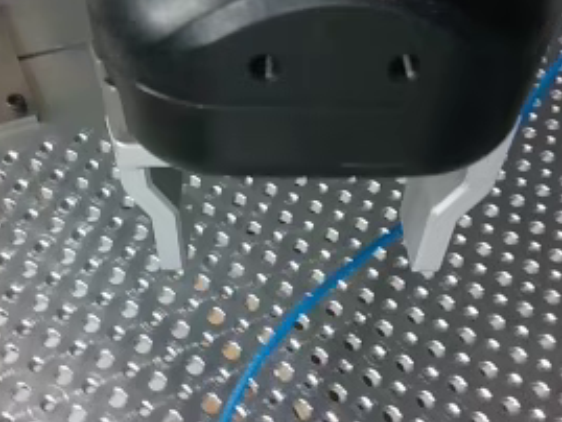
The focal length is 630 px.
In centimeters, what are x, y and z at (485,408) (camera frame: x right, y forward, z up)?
(10.4, 32.7, -10.0)

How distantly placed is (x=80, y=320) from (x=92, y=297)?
1.3cm

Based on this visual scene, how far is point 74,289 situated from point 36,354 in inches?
1.49

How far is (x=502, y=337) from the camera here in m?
0.348

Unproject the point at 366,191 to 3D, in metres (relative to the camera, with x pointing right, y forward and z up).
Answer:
(0.051, 0.382, 0.012)

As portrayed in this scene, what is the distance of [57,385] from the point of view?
0.975ft

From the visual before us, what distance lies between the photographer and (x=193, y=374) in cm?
31.1

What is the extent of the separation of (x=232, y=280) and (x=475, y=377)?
136mm

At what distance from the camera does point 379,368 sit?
32.8 cm

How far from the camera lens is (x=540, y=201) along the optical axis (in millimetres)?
399

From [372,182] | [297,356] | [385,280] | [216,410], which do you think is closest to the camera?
[216,410]

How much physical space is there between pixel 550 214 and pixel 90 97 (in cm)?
28.9

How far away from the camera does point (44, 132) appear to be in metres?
0.367

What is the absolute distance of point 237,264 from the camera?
1.132 ft

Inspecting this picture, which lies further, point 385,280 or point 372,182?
point 372,182

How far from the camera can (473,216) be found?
1.264 ft

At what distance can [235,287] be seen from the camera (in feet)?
1.107

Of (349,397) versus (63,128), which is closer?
(349,397)

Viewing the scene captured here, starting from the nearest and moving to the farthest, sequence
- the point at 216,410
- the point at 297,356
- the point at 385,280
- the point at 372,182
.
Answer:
the point at 216,410, the point at 297,356, the point at 385,280, the point at 372,182

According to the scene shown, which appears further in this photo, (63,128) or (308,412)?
(63,128)

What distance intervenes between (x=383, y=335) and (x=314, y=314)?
1.50 inches

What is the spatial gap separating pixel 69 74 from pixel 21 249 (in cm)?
12.2

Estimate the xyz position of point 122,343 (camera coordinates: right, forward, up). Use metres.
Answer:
(-0.079, 0.312, -0.066)
